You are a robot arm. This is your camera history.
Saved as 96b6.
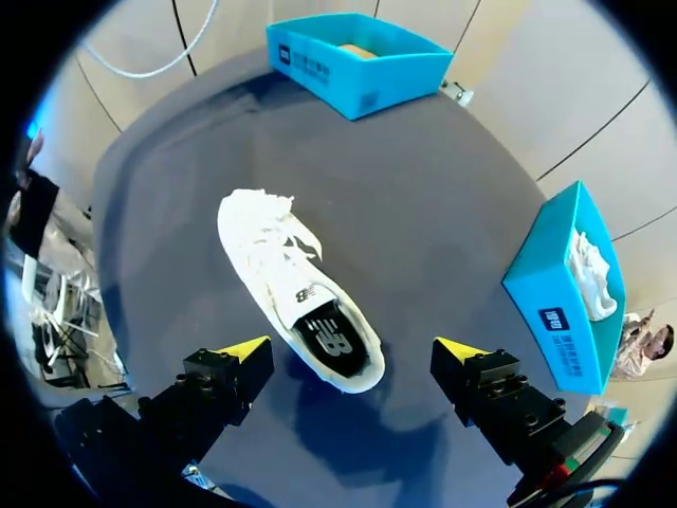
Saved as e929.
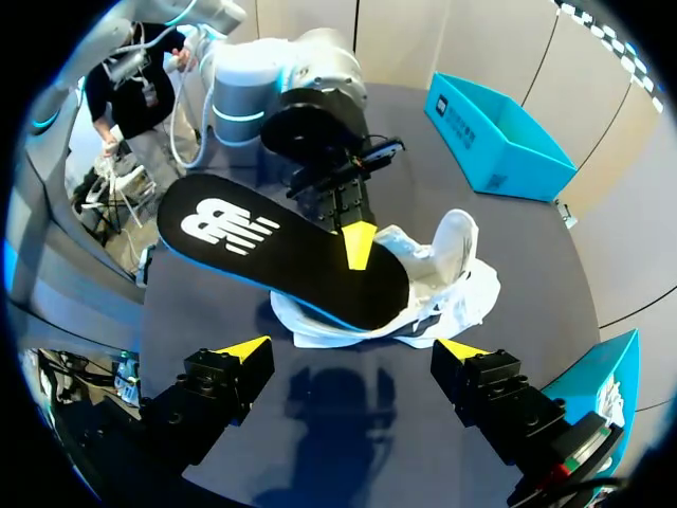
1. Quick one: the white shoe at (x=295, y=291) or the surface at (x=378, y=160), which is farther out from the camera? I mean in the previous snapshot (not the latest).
The surface at (x=378, y=160).
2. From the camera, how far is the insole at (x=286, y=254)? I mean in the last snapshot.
5.4 in.
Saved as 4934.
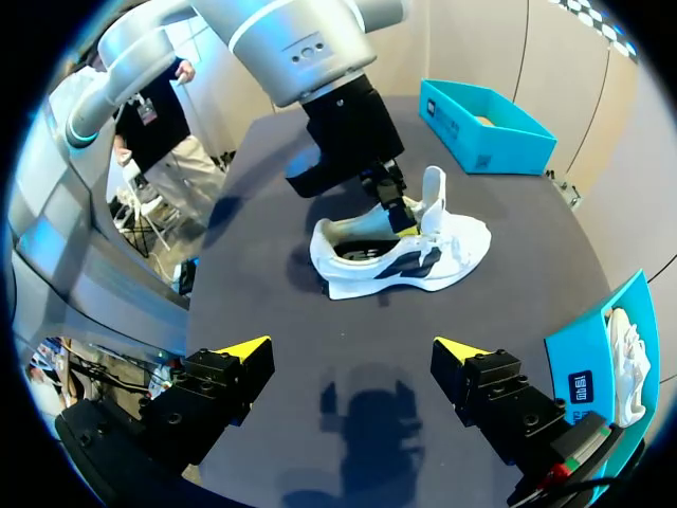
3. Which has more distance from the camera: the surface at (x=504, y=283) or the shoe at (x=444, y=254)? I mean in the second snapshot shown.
The surface at (x=504, y=283).
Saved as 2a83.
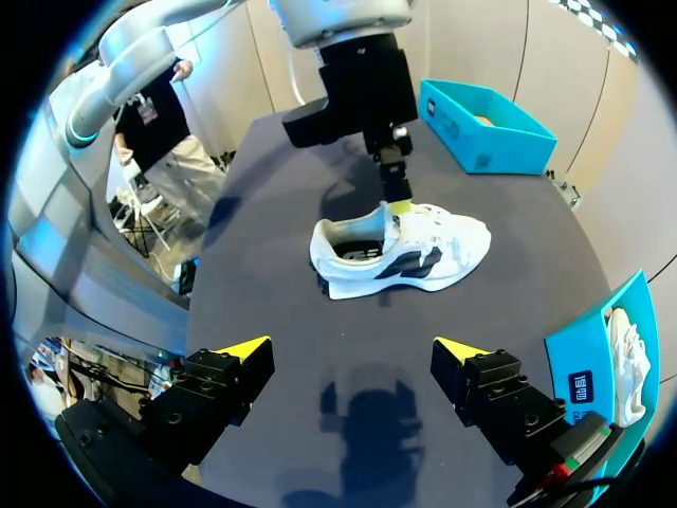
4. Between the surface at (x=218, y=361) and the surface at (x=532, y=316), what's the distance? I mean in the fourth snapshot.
17.0 in.
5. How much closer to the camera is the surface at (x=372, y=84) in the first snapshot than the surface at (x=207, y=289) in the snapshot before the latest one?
2.6 in.
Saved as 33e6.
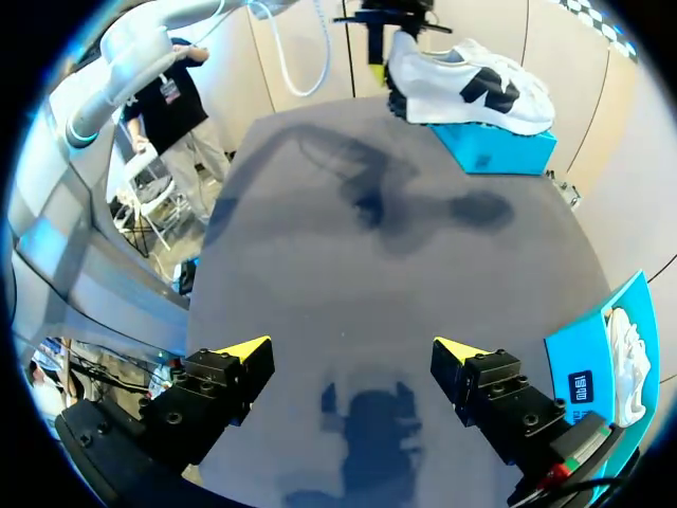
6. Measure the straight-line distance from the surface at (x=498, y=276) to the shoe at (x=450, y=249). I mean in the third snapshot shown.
5.1 in.
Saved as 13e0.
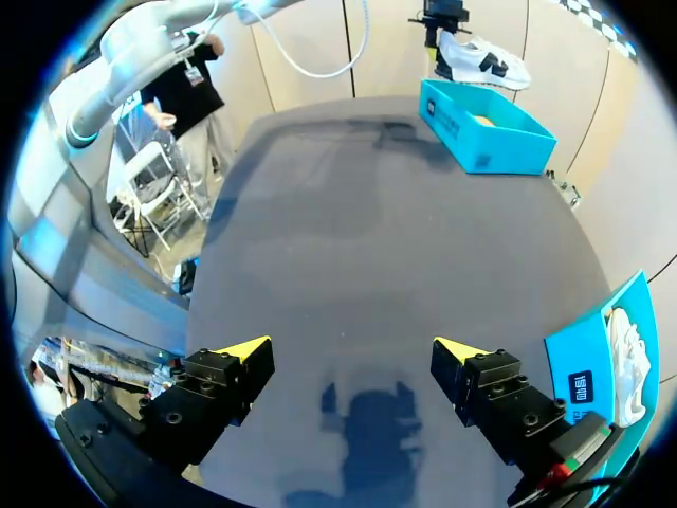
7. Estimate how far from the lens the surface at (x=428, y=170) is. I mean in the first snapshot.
14.4 in.
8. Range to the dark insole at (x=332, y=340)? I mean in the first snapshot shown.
9.7 in.
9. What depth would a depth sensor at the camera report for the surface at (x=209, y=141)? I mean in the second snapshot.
17.5 in.
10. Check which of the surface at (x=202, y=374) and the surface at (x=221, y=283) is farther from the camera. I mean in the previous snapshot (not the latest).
The surface at (x=221, y=283).
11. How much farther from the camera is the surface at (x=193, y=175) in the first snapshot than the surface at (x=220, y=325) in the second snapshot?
2.0 in.
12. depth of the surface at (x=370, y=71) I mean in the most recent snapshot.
47.3 in.
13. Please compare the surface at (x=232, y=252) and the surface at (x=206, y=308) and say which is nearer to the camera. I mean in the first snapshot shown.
The surface at (x=232, y=252).
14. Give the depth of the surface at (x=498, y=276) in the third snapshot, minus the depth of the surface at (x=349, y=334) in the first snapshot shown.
3.5 in.
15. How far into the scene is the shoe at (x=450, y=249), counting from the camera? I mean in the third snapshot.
11.8 in.
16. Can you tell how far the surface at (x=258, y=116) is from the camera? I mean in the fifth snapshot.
66.0 in.
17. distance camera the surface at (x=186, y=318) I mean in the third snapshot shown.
23.9 in.
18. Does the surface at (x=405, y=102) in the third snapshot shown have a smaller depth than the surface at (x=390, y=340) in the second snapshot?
No.
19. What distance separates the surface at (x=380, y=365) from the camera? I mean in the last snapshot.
11.3 in.
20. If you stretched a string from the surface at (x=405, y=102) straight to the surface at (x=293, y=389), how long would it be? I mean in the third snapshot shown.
38.7 in.
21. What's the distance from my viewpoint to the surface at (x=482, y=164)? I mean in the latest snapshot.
17.3 in.
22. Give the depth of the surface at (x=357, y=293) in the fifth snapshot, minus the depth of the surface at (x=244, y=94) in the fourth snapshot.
-43.0 in.
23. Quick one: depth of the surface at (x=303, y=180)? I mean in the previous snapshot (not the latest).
19.4 in.
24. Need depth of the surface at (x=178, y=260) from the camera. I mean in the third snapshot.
55.2 in.
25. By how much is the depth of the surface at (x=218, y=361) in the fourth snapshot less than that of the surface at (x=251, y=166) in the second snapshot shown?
12.8 in.
